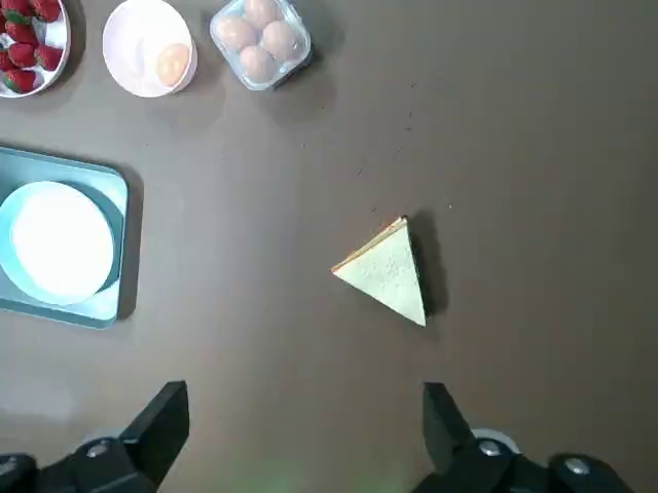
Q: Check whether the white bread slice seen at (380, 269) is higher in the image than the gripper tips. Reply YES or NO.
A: YES
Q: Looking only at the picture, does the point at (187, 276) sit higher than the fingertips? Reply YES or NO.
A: YES
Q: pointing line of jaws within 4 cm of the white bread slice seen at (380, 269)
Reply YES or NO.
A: NO
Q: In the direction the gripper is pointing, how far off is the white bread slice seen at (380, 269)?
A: 37.1 cm
